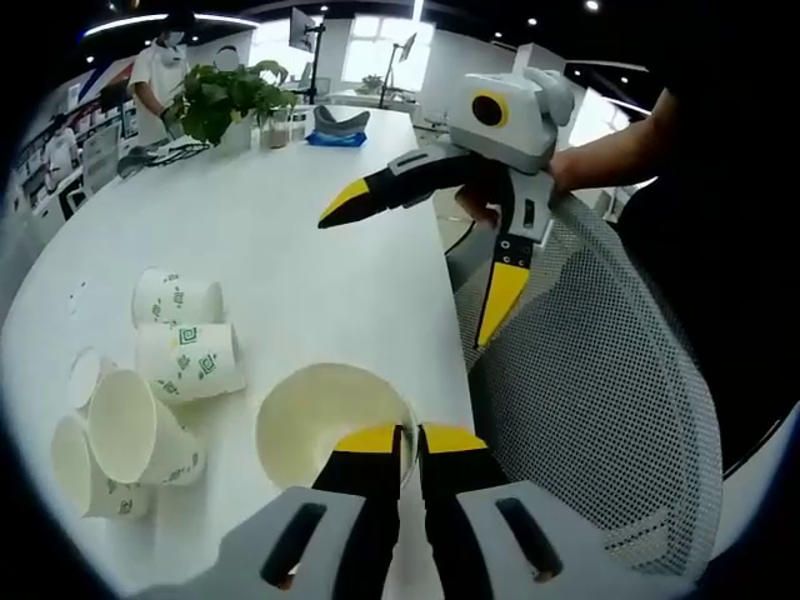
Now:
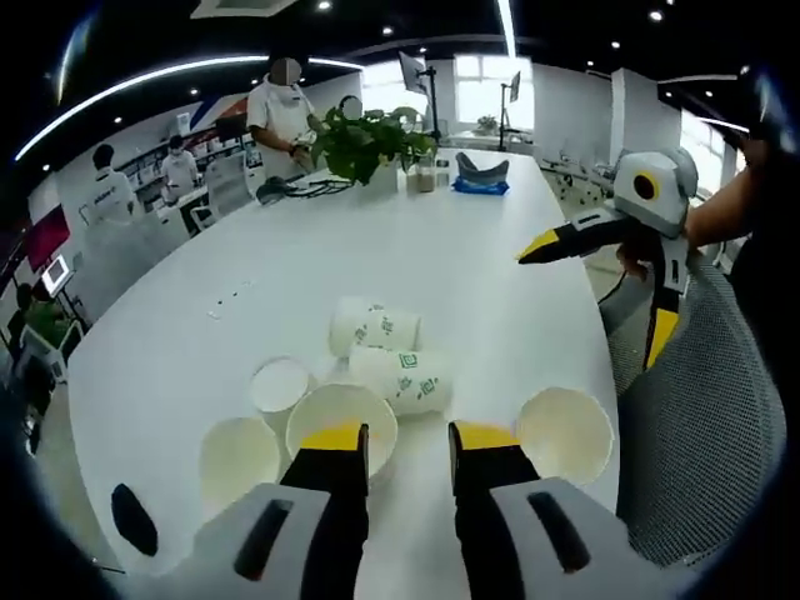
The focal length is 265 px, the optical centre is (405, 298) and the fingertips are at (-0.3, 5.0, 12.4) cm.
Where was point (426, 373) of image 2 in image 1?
[206, 348]
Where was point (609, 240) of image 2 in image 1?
[444, 183]
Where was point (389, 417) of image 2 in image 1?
[153, 405]
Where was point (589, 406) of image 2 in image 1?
[367, 381]
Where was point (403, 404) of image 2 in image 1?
[189, 387]
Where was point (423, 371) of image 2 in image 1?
[202, 347]
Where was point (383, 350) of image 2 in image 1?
[168, 326]
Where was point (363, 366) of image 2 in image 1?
[143, 347]
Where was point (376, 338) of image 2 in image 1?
[169, 312]
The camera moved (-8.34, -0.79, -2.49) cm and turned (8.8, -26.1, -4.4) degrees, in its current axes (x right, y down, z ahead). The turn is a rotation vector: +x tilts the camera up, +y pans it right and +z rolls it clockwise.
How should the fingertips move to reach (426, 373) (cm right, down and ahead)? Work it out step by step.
In image 1: (206, 348)
Lens distortion: too large to triangulate
Depth ≈ 20.8 cm
Right of the camera = (x - centre x) · depth / focal length = (426 - 405) · 20.8 / 265 = 1.6 cm
Down from the camera = (y - centre y) · depth / focal length = (373 - 298) · 20.8 / 265 = 5.9 cm
Offset = (right, down, depth) - fingertips = (1.6, 5.9, 20.8) - (-0.3, 5.0, 12.4) = (1.9, 0.9, 8.4) cm
Would closing now pinch that exact spot? no
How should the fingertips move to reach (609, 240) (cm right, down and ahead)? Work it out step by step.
In image 1: (444, 183)
Lens distortion: too large to triangulate
Depth ≈ 20.6 cm
Right of the camera ≈ 20.7 cm
Down from the camera ≈ -5.9 cm
Offset = (right, down, depth) - fingertips = (20.7, -5.9, 20.6) - (-0.3, 5.0, 12.4) = (21.0, -10.9, 8.2) cm
Would closing now pinch that exact spot? no
